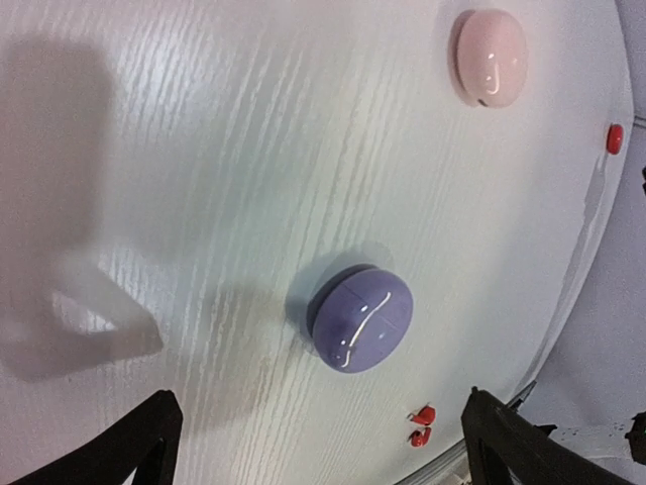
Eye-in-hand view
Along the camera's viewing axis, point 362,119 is 0.121 m out.
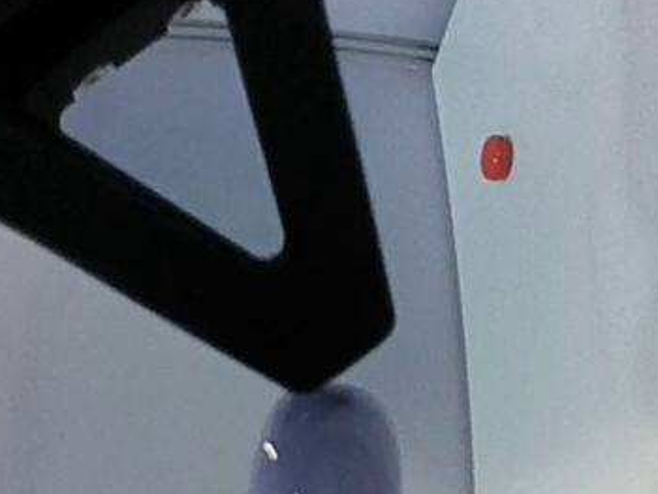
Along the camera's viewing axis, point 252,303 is 0.067 m out.
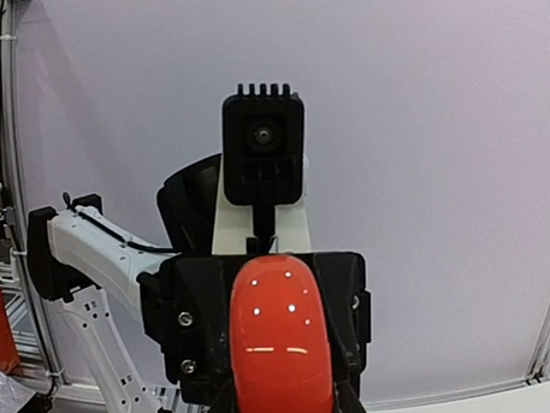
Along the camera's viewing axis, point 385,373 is 0.743 m out.
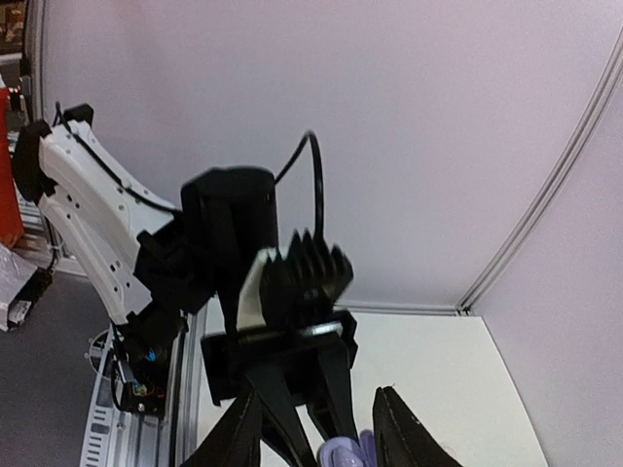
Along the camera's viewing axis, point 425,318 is 0.753 m out.
